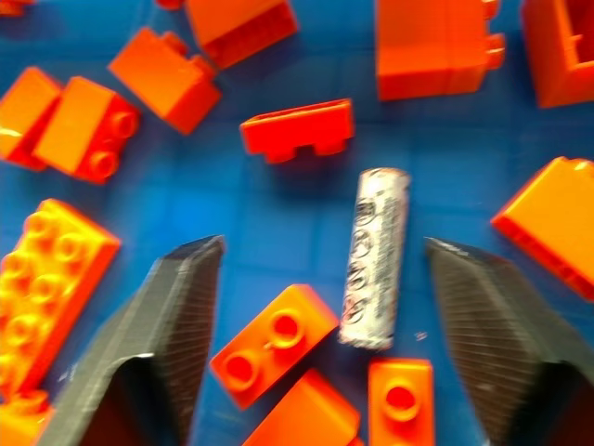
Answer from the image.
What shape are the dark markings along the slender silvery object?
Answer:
Circular
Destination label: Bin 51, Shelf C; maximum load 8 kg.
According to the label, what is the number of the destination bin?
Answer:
Bin 51
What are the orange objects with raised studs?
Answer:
They are plastic toy building bricks.
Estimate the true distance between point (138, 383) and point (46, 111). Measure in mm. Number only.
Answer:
114
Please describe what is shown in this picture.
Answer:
Several orange and red plastic pieces and one slender silvery object lie on a blue surface, with two dark gripper fingers visible near the lower part of the view.
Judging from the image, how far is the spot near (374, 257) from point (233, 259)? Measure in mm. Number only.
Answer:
48
